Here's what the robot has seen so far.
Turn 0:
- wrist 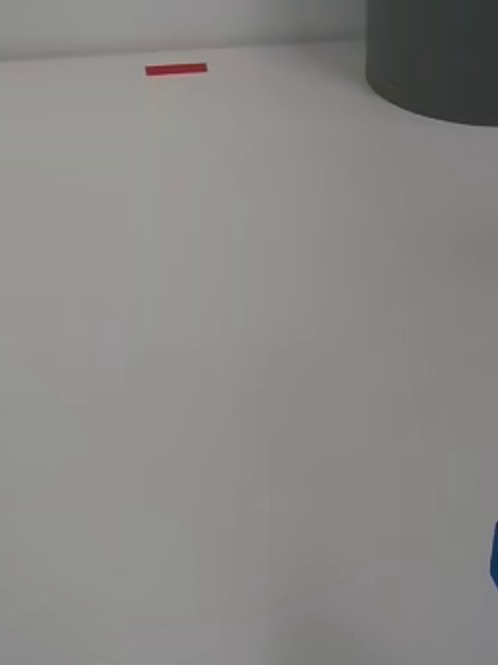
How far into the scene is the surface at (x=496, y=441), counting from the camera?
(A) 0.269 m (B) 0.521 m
A
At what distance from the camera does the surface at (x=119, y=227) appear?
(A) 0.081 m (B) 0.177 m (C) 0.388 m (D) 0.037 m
C
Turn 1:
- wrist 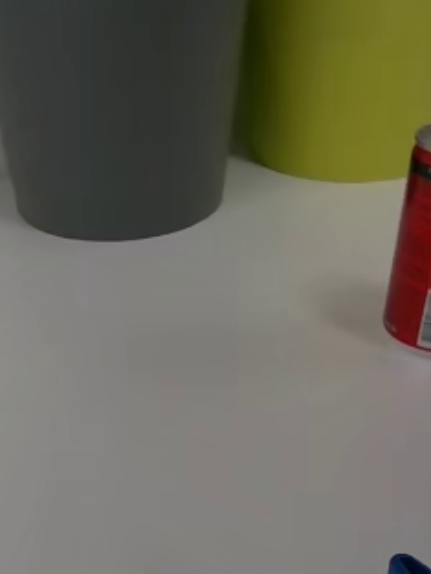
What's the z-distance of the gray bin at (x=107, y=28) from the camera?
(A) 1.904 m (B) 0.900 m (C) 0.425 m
C
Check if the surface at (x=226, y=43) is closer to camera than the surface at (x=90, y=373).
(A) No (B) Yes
A
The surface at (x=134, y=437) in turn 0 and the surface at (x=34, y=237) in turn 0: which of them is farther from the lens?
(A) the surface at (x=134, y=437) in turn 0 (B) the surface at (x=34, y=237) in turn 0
B
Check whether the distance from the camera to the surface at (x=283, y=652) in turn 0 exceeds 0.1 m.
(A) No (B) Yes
B
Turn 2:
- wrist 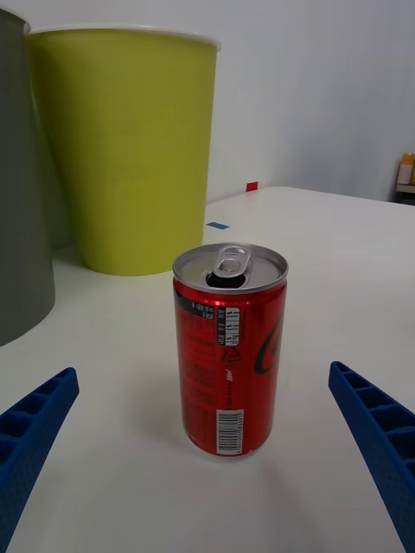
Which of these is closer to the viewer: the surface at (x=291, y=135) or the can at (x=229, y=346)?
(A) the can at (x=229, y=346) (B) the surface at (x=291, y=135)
A
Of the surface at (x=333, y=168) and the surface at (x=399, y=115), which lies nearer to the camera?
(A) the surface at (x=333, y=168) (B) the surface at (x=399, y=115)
A
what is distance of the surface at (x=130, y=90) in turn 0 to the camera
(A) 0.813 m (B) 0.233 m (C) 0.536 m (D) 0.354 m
C
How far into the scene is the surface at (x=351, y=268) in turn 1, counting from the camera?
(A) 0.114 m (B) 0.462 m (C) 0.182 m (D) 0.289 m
B
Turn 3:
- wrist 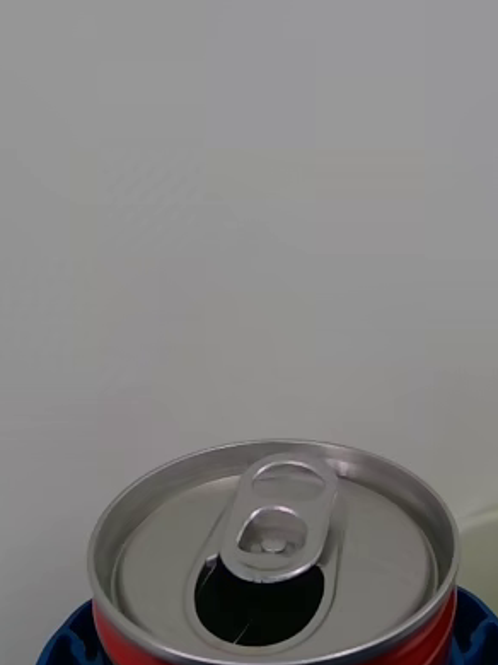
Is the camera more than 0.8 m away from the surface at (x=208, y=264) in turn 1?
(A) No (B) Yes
A
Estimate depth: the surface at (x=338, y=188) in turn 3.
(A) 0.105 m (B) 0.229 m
B
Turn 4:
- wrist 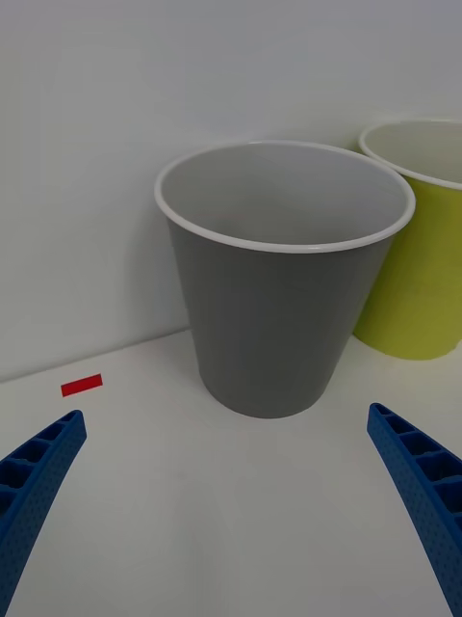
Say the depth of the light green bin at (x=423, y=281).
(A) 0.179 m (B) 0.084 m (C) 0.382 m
C
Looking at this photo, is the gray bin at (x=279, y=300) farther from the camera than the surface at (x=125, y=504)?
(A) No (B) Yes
A
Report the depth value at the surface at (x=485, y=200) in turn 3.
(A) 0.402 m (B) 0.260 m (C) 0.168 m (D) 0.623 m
B
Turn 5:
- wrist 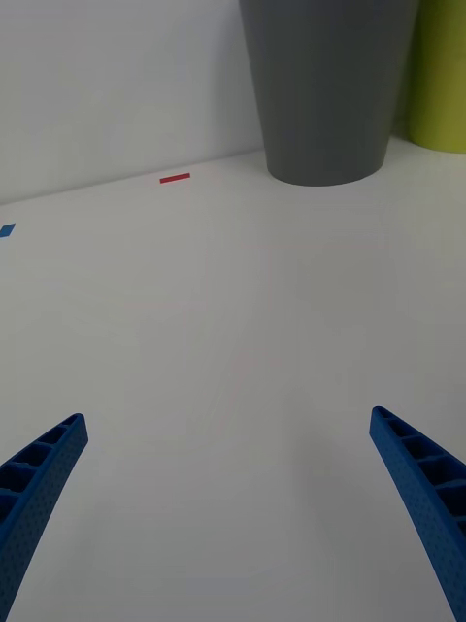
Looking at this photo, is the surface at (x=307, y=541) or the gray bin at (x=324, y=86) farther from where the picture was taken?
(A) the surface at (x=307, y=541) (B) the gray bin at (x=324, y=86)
B
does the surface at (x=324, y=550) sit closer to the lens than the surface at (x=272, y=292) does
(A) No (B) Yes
B
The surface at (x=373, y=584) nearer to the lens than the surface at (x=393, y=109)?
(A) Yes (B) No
A
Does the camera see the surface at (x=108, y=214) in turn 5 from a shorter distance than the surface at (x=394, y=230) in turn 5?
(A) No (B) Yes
A
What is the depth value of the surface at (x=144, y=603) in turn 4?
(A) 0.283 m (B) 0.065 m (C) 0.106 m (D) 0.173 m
A
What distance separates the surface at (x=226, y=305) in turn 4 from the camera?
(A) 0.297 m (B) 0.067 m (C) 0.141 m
A
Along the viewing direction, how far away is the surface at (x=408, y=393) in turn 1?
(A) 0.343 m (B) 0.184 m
A
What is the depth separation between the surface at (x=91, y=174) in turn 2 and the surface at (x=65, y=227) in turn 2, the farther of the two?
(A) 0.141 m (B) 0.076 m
A
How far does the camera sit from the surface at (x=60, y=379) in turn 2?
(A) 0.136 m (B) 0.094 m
A
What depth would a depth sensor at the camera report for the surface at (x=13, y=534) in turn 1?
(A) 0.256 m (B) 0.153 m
A
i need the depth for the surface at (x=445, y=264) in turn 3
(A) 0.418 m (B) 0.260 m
B
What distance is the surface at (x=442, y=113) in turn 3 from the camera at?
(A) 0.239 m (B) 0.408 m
A
